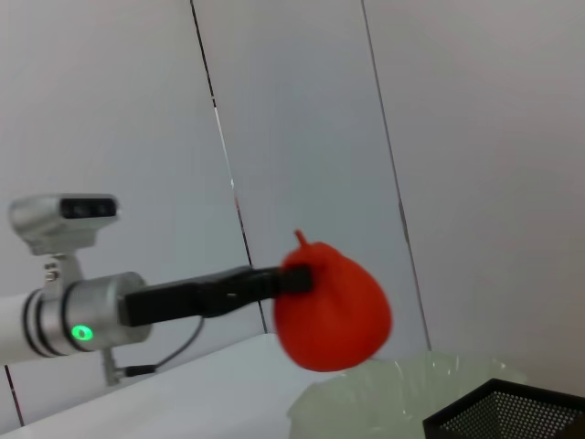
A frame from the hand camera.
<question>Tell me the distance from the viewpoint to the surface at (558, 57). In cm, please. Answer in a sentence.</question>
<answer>Relative to the camera, the surface at (558, 57) sits at a depth of 44.1 cm.</answer>
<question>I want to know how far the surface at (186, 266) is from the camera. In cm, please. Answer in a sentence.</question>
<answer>The z-distance from the camera to the surface at (186, 266) is 92.6 cm.</answer>
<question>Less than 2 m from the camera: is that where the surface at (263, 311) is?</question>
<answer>Yep.</answer>
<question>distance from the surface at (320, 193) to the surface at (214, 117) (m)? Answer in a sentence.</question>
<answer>The distance from the surface at (320, 193) to the surface at (214, 117) is 0.296 m.</answer>
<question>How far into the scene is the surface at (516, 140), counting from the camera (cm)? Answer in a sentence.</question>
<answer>The camera is separated from the surface at (516, 140) by 48.9 cm.</answer>
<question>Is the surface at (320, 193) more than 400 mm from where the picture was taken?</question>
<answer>Yep.</answer>
